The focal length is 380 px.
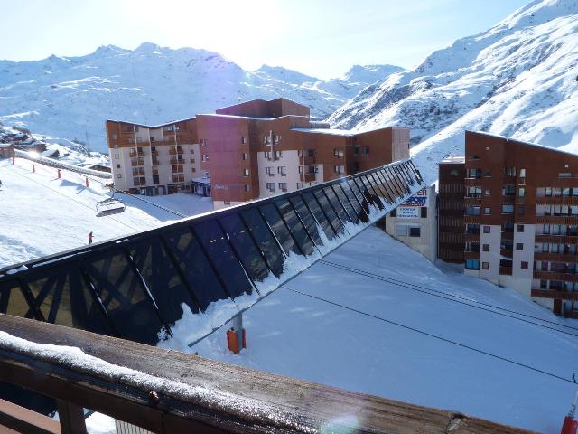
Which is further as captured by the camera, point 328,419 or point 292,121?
point 292,121

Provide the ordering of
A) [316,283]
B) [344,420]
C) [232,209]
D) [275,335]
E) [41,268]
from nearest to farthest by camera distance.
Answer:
[344,420] < [41,268] < [232,209] < [275,335] < [316,283]

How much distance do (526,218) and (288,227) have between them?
110 ft

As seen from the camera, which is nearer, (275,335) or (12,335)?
(12,335)

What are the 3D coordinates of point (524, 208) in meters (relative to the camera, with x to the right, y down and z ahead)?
(22.85, -0.83, 37.09)

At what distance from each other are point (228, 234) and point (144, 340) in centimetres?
376

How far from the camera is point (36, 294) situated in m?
6.16

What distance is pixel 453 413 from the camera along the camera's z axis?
3.83 ft

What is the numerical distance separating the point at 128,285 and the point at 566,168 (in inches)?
1588

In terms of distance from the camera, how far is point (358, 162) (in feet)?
146

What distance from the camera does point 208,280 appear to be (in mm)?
8766

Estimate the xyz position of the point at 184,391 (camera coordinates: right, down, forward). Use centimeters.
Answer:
(-36, 61, 133)

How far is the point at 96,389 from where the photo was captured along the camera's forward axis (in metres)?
1.42

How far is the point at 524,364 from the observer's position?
79.0 ft

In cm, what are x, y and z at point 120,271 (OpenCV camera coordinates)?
(-324, 105, 734)

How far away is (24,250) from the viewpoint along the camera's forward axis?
26.0 m

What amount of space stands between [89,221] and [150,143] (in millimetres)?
29726

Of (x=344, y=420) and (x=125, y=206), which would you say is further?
(x=125, y=206)

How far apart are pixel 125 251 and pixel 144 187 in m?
58.8

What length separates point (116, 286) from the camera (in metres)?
7.17

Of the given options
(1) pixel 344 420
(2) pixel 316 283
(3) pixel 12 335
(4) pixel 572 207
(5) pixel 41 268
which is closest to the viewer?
(1) pixel 344 420

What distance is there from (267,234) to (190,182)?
58071 mm

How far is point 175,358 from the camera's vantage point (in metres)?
1.65
